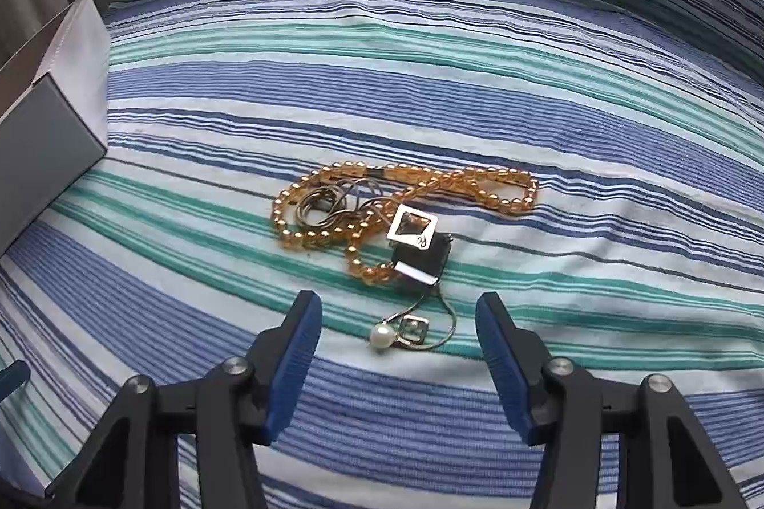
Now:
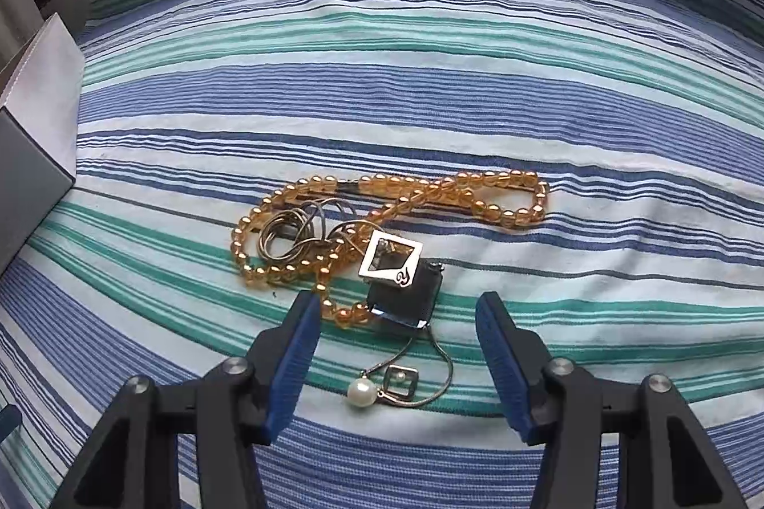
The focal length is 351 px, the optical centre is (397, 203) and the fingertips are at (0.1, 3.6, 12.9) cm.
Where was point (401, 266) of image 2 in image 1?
[420, 233]
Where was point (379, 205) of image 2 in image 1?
[401, 188]
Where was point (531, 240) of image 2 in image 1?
[522, 224]
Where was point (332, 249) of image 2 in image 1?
[362, 219]
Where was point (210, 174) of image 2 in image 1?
[251, 154]
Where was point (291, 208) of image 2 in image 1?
[327, 185]
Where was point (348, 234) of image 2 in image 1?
[377, 208]
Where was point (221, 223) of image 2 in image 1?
[261, 195]
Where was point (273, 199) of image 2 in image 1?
[310, 177]
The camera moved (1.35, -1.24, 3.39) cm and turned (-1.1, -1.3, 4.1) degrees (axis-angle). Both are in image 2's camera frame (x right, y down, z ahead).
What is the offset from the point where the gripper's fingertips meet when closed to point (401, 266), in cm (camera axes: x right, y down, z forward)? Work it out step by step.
Same point in image 1: (420, 233)
Lens distortion: small
Without the rotation = (420, 233) rotated by (1.1, 1.3, -4.1) degrees = (430, 224)
Shift in y = 224 - 266 = -42 px
Pixels from centre = 224 - 203 = 21 px
Depth = (focal length * move down - pixels from centre * move ahead) / shift = (351 * (-1.24) - 21 * 3.39) / (-42) = (-435.24 - 71.19) / (-42) = -506.43 / (-42) = 12.1 cm
Right of the camera = (x - centre x) * depth / focal length = (401 - 397) * 12.1 / 351 = 0.1 cm
Down from the camera = (y - centre y) * depth / focal length = (266 - 203) * 12.1 / 351 = 2.2 cm
From the fingertips = (right, down, depth) - fingertips = (0.1, 2.2, 12.1) - (0.1, 3.6, 12.9) = (0.0, -1.4, -0.8) cm
Is that point where the fingertips would close? maybe
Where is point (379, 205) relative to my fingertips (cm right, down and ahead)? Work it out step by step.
Same point in image 1: (401, 188)
Lens distortion: small
Without the rotation = (401, 188) rotated by (1.1, 1.3, -4.1) degrees = (408, 181)
Shift in x = 408 - 379 = 29 px
Pixels from centre = 408 - 397 = 11 px
Depth = (focal length * move right - pixels from centre * move ahead) / shift = (351 * 1.35 - 11 * 3.39) / 29 = (473.85 - 37.29) / 29 = 436.56 / 29 = 15.1 cm
Right of the camera = (x - centre x) * depth / focal length = (379 - 397) * 15.1 / 351 = -0.8 cm
Down from the camera = (y - centre y) * depth / focal length = (205 - 203) * 15.1 / 351 = 0.1 cm
From the fingertips = (right, down, depth) - fingertips = (-0.8, 0.1, 15.1) - (0.1, 3.6, 12.9) = (-0.9, -3.5, 2.2) cm
Is that point where the fingertips would close? no
